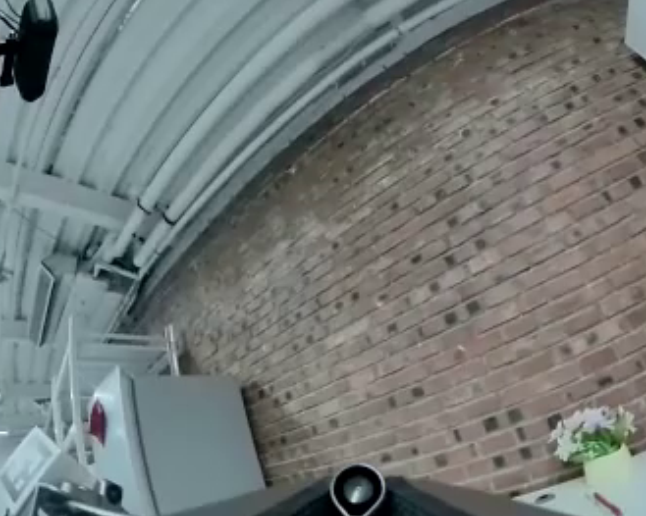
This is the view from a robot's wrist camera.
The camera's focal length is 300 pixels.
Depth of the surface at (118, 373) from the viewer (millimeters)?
Somewhere near 870mm.
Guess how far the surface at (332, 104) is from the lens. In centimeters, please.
The surface at (332, 104) sits about 151.8cm away.
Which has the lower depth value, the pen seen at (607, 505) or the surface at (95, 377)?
Going with the pen seen at (607, 505).
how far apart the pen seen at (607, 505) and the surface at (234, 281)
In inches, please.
Approximately 65.9in.
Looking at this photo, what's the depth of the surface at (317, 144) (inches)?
58.5in.
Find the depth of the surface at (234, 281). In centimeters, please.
Close to 157.0cm.
